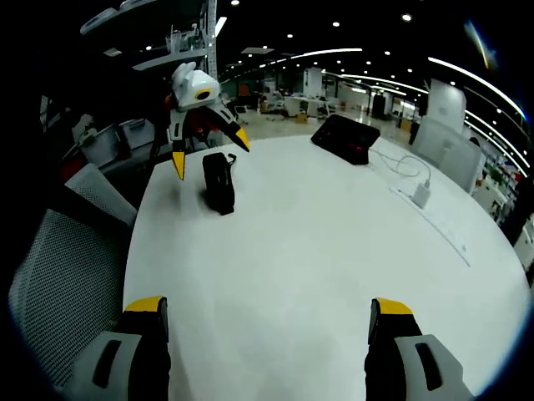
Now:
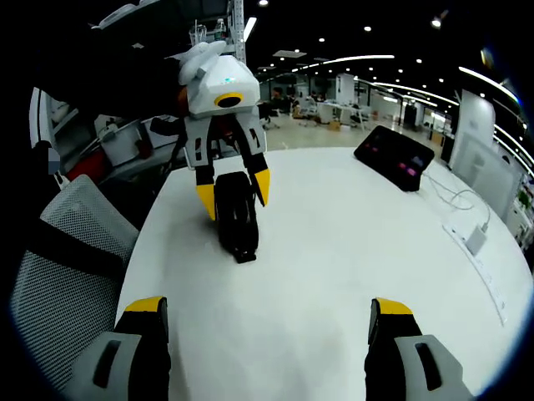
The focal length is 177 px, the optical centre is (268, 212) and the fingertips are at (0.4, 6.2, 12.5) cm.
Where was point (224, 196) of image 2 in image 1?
[209, 167]
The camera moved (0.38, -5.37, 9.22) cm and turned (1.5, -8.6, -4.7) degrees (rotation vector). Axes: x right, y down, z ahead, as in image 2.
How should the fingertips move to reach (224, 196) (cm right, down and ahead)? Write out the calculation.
Match in image 1: (209, 167)
Lens distortion: too large to triangulate
Estimated depth ~ 21.1 cm
Right of the camera = (x - centre x) * depth / focal length = (224 - 268) * 21.1 / 177 = -5.2 cm
Down from the camera = (y - centre y) * depth / focal length = (196 - 212) * 21.1 / 177 = -1.9 cm
Offset = (right, down, depth) - fingertips = (-5.2, -1.9, 21.1) - (0.4, 6.2, 12.5) = (-5.6, -8.1, 8.6) cm
Between the fingers? no
